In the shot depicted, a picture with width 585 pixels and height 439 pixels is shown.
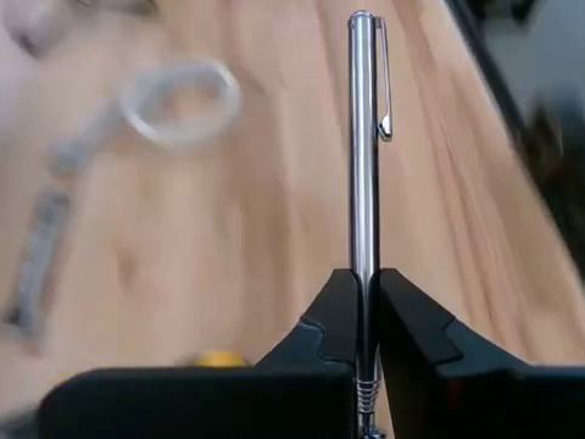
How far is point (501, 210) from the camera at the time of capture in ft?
0.914

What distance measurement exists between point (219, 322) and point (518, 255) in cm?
20.9

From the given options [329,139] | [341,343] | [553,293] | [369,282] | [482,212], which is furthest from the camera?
[329,139]

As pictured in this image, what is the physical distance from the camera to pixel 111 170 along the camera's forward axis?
1.163 ft

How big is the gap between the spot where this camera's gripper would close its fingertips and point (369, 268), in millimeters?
13

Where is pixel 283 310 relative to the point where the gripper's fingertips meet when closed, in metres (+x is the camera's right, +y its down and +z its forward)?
(-0.027, 0.041, 0.158)

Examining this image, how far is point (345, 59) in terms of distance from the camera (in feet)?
1.270

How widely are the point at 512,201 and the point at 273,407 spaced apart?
11.75 inches

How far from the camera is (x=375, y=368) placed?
0.312 feet

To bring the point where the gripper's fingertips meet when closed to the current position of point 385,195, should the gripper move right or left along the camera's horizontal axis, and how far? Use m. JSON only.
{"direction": "right", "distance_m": 0.051}

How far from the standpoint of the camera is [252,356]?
253 millimetres

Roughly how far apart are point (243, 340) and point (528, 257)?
20.1 centimetres

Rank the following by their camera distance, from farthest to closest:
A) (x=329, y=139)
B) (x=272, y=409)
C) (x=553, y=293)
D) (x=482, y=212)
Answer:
(x=329, y=139) → (x=482, y=212) → (x=553, y=293) → (x=272, y=409)

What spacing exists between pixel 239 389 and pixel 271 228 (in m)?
0.266

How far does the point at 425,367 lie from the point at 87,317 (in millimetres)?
280

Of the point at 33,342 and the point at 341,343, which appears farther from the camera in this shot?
the point at 33,342

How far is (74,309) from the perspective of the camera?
0.290 m

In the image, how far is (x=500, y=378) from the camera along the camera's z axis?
0.041 meters

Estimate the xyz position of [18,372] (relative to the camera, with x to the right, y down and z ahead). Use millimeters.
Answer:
(-176, 99, 272)

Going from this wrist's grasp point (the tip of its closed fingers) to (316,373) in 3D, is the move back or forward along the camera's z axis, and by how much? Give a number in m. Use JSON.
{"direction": "back", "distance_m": 0.073}

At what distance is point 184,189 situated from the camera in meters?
0.332

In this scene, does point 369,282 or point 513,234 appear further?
point 513,234

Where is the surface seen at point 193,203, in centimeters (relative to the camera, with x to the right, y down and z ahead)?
(-7.8, -1.3, 32.4)

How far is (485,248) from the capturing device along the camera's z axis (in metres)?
0.265

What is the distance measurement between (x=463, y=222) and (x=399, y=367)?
0.229m

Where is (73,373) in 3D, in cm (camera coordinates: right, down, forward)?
(-13.9, 9.9, 26.6)
